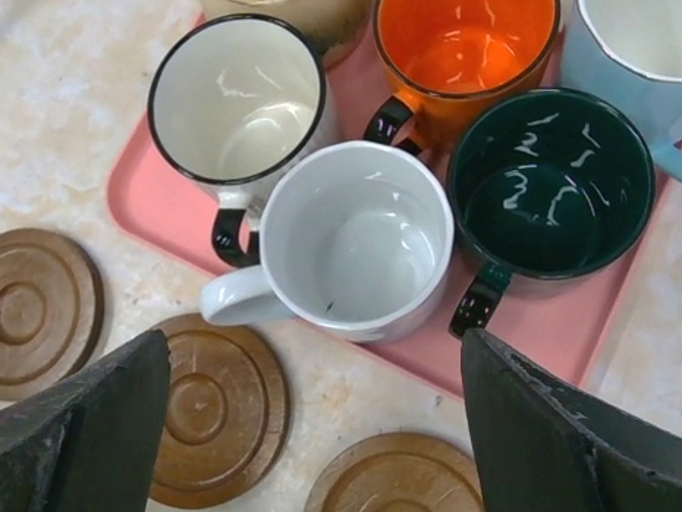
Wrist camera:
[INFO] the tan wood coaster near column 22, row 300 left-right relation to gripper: left
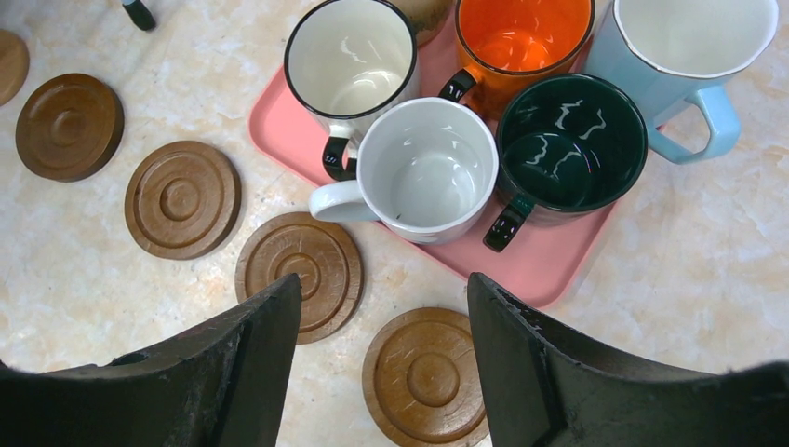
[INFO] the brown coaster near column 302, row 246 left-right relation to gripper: left
